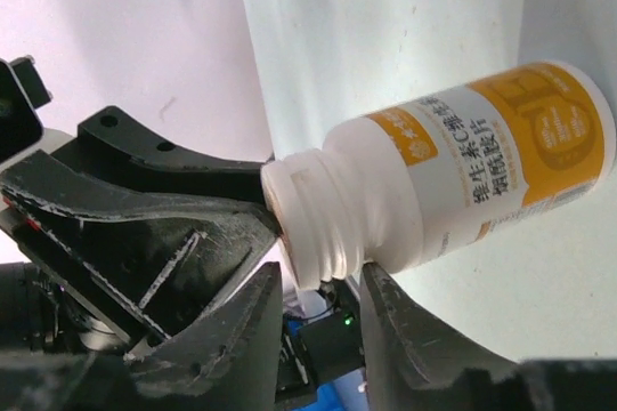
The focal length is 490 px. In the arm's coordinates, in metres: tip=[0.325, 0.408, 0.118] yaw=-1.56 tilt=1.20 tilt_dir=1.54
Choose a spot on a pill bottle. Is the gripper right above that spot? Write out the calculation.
Pill bottle: pixel (431, 170)
Where the gripper would land: (578, 185)
Gap right in the image ≈ -0.001 m
Gap up in the image ≈ 0.028 m
Image right, in the arm's axes = (cos(yaw), sin(yaw)) = (cos(-1.56), sin(-1.56)) = (0.011, -1.000)
Image up, in the arm's axes = (-sin(yaw), cos(yaw)) = (1.000, 0.011)
Move = gap right × image right + gap up × image up = -0.001 × (0.011, -1.000) + 0.028 × (1.000, 0.011) = (0.028, 0.001) m
Target = tip + move = (0.325, 0.408) + (0.028, 0.001) = (0.353, 0.409) m
Length of the move = √(0.028² + 0.001²) = 0.028 m
Lined up (within 0.02 m)? 0.028 ≥ 0.02, so no
